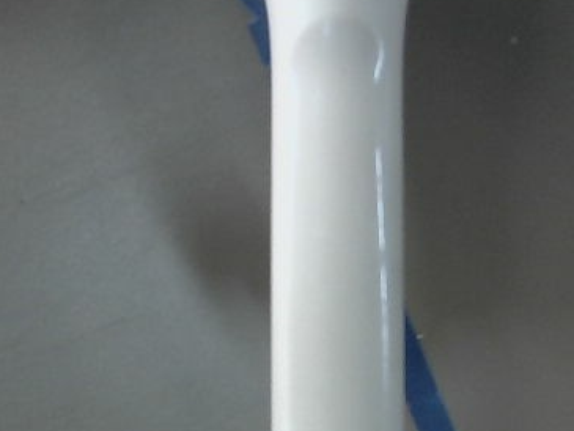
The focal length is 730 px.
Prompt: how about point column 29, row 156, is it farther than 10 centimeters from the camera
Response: Yes

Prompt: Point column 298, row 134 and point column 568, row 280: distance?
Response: Approx. 10.8 centimeters

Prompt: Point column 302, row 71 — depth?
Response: Approx. 12.8 centimeters

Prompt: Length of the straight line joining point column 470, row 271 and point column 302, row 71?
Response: Approx. 9.4 centimeters

